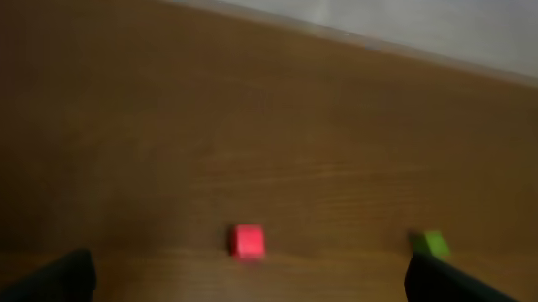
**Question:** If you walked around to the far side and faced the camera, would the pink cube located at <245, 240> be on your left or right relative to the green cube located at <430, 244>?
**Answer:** right

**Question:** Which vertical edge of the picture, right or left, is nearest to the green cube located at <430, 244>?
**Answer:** right

